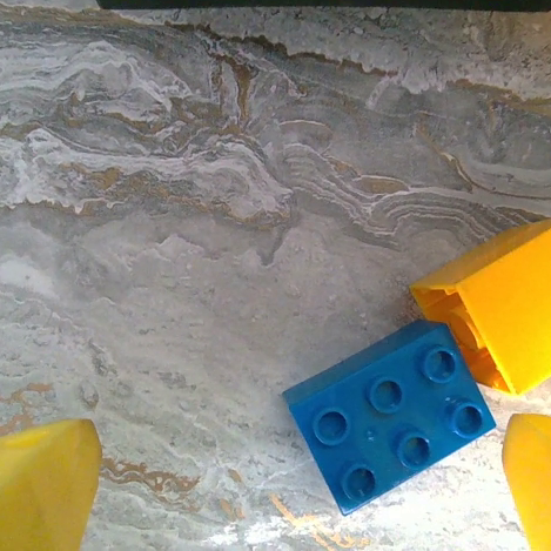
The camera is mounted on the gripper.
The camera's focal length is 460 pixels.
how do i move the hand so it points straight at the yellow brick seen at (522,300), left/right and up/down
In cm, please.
5.5 cm right and 1.6 cm up.

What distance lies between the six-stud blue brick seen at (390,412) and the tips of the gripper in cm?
About 3.6 cm.

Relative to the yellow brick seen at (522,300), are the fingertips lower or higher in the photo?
Lower.

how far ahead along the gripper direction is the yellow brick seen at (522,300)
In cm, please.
About 3.0 cm.

